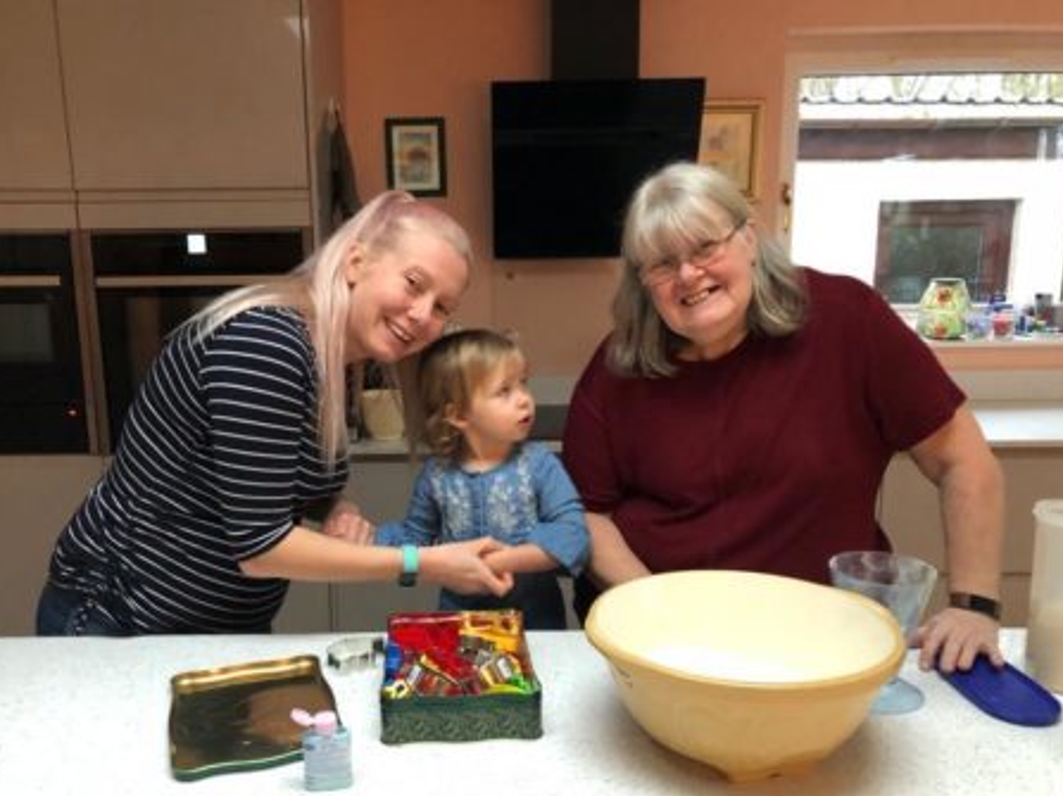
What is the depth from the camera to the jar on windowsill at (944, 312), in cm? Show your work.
Opposite edges: (943, 277), (943, 340)
Physical span across the view ≈ 20.7 cm
Span in pixels = 340 − 277 = 63 px
Focal length ≈ 960 px
Depth = focal length × physical span ÷ span in pixels = 960 × 20.7 ÷ 63 = 315.4 cm
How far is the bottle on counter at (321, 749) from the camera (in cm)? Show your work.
Opposite edges: (317, 711), (333, 790)
Physical span across the view ≈ 7.6 cm
Span in pixels = √((333 − 317)² + (790 − 711)²) = 81 px
Depth = focal length × physical span ÷ span in pixels = 960 × 7.6 ÷ 81 = 90.1 cm
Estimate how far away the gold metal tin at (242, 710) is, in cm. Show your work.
Opposite edges: (167, 729), (336, 703)
Physical span across the view ≈ 18.5 cm
Span in pixels = √((336 − 167)² + (729 − 703)²) = 171 px
Depth = focal length × physical span ÷ span in pixels = 960 × 18.5 ÷ 171 = 103.9 cm
